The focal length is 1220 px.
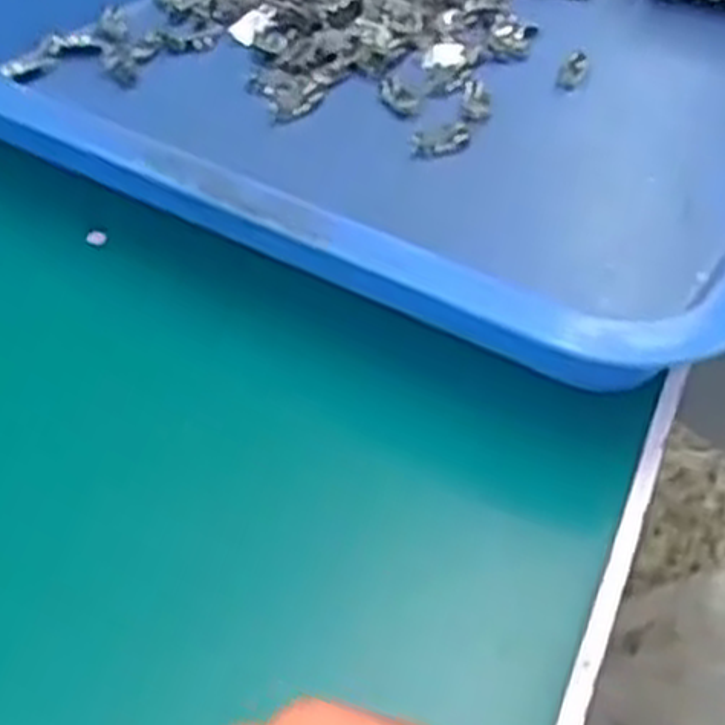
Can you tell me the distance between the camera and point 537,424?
375 millimetres

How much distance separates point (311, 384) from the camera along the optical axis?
385 millimetres

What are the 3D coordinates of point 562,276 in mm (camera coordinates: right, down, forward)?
(68, -29, 409)

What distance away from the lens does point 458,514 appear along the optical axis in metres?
0.382

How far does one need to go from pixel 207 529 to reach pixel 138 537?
21 mm

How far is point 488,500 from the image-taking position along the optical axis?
381 mm

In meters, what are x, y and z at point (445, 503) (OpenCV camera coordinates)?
(0.026, 0.043, 0.383)

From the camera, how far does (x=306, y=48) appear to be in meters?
0.504

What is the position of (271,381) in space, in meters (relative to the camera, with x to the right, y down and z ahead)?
(-0.028, 0.005, 0.386)

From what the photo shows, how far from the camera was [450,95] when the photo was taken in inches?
19.11

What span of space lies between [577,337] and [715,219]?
139 mm

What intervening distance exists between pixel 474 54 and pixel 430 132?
6.7 cm

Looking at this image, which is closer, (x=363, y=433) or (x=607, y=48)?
(x=363, y=433)

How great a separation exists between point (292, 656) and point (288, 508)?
0.044 m

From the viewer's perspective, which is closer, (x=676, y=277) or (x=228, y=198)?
(x=228, y=198)

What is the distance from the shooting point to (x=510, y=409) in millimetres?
377

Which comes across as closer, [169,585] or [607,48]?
[169,585]

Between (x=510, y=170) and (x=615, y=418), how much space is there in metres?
0.128

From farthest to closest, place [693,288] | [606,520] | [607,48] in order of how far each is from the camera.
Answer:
[607,48] → [693,288] → [606,520]

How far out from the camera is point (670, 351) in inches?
13.06

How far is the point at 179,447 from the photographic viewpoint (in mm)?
387

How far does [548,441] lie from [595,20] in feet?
0.887

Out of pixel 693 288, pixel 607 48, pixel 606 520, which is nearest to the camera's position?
pixel 606 520
